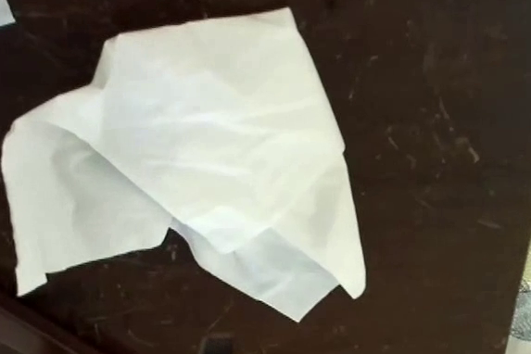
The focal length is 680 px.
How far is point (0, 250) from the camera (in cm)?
31.9
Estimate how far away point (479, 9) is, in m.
0.283
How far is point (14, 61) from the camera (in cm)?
27.2
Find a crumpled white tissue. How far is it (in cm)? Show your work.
Location: (224, 140)
Endpoints: (8, 203), (344, 157)
Size in the image = √((344 − 8)² + (203 − 157)²) = 339 px
Physical size ≈ 13.9 cm
Depth = focal length × physical size / size in the image = 680 × 13.9 / 339 = 27.9 cm
